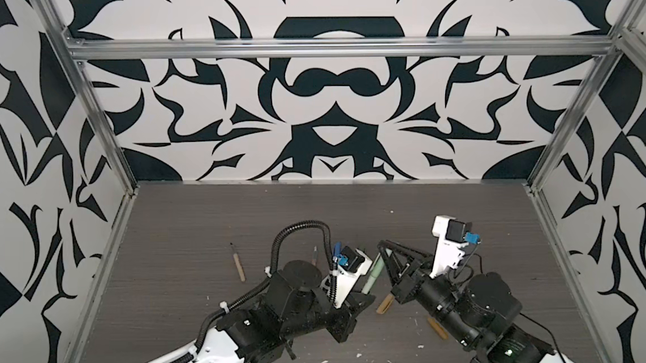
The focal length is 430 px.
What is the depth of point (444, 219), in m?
0.63
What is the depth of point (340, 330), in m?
0.68
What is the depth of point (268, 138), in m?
1.17
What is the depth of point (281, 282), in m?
0.57
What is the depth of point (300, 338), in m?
0.94
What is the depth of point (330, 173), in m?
1.28
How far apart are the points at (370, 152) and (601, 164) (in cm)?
56.4
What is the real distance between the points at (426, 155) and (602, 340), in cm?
63.4
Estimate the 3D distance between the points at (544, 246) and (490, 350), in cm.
68.6
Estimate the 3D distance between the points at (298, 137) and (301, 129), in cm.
2.7
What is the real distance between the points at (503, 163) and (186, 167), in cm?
92.0
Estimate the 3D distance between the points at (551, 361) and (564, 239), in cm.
75.6
